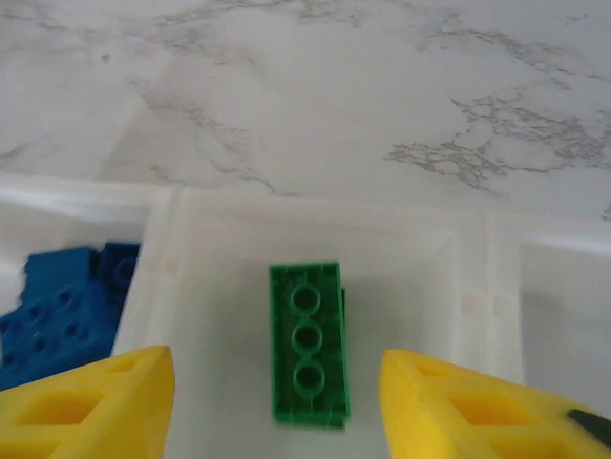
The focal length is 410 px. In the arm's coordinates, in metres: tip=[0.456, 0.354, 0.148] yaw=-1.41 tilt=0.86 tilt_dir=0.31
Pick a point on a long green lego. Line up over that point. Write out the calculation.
Long green lego: pixel (309, 341)
Spot straight below the gripper: (314, 379)
Gap right in the image: about -0.002 m
Gap up in the image: about 0.014 m
Image right, in the arm's axes = (cos(yaw), sin(yaw)) = (cos(-1.41), sin(-1.41)) = (0.160, -0.987)
Image up, in the arm's axes = (-sin(yaw), cos(yaw)) = (0.987, 0.160)
Move = gap right * image right + gap up * image up = -0.002 * (0.160, -0.987) + 0.014 * (0.987, 0.160) = (0.013, 0.004) m
Goal = tip + move = (0.456, 0.354) + (0.013, 0.004) = (0.469, 0.358) m
Distance to move = sqrt(0.013^2 + 0.004^2) = 0.014 m
Lined up to begin with (within 0.02 m)? 0.014 < 0.02, so yes
